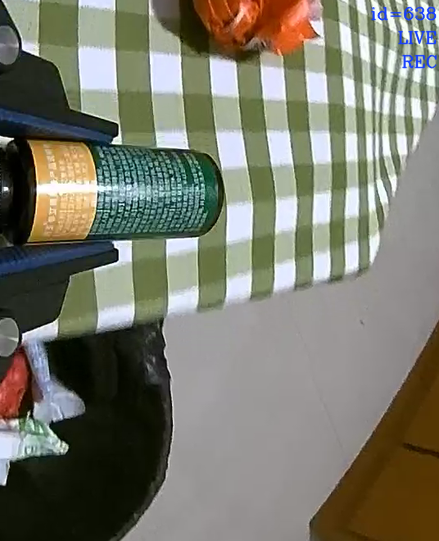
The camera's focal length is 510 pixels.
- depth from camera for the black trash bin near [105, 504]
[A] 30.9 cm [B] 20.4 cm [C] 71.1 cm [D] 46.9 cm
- [A] 30.9 cm
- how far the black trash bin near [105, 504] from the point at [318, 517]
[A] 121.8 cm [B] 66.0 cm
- [A] 121.8 cm
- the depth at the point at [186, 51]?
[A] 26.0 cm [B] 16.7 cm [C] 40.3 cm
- [B] 16.7 cm
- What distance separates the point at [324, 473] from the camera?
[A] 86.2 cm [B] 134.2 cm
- [B] 134.2 cm
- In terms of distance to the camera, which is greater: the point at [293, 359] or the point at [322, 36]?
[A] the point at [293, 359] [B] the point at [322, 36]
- [A] the point at [293, 359]
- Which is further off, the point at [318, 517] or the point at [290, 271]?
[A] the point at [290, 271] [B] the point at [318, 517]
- [B] the point at [318, 517]
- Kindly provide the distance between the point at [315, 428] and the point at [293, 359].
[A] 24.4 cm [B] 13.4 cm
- [A] 24.4 cm
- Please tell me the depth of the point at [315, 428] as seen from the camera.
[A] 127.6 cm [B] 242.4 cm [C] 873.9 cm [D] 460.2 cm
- [A] 127.6 cm
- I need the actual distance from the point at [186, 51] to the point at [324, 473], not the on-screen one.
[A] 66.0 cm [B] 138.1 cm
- [B] 138.1 cm
